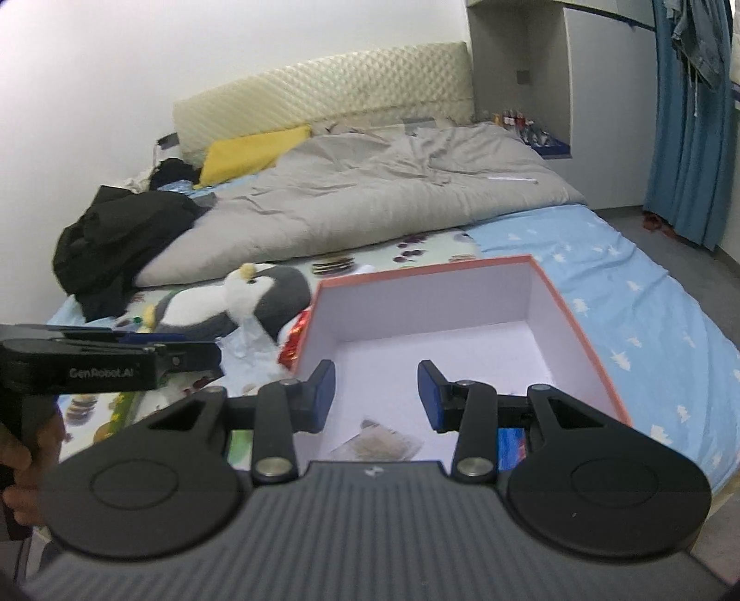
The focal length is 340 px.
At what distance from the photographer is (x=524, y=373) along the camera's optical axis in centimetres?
41.7

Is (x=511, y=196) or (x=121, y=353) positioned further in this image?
(x=511, y=196)

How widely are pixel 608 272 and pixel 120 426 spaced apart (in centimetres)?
90.5

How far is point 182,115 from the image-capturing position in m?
1.709

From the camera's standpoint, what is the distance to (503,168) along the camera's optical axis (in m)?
1.006

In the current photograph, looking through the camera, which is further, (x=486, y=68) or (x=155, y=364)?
(x=486, y=68)

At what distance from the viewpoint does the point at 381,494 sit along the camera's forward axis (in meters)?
0.049

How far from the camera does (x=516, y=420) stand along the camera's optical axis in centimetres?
8.5

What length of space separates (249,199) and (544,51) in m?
1.760

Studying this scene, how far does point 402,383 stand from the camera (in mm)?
448

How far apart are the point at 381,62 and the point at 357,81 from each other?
17.6cm

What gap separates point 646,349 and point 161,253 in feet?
3.655

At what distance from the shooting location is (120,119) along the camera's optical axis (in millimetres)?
1657

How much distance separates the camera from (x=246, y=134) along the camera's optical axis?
179.4cm

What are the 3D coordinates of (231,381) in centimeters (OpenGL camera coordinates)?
(-21.8, -14.3, -47.1)

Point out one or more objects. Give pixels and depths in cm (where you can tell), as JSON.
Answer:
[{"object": "black garment", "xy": [116, 241], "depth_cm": 73.6}, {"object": "clear packet", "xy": [377, 443]}, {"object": "bed", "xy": [638, 296], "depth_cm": 48.5}]

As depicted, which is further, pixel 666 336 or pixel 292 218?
pixel 292 218

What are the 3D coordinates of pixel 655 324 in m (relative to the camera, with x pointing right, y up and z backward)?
(0.462, -0.064, -0.425)
